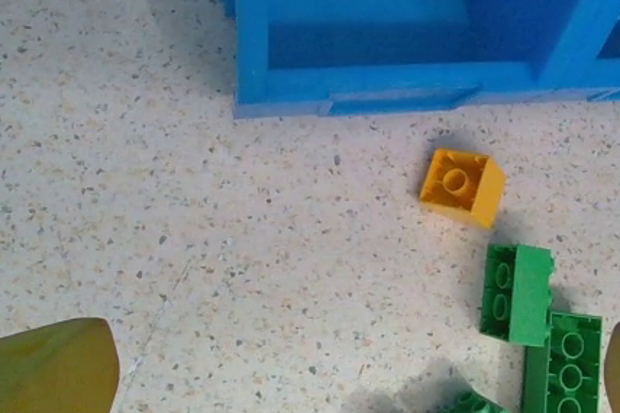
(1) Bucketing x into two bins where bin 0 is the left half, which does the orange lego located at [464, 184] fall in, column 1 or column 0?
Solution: column 1
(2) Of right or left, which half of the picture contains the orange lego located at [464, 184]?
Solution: right
